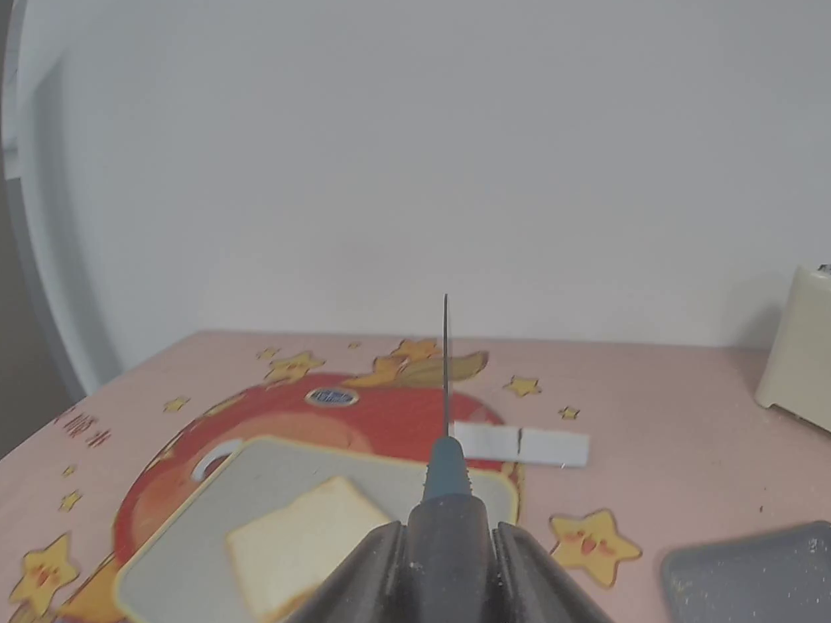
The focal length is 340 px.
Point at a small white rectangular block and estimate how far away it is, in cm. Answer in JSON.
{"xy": [539, 447], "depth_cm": 26.5}
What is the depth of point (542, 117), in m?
0.364
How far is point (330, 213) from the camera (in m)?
0.467
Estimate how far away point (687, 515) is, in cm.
20.5
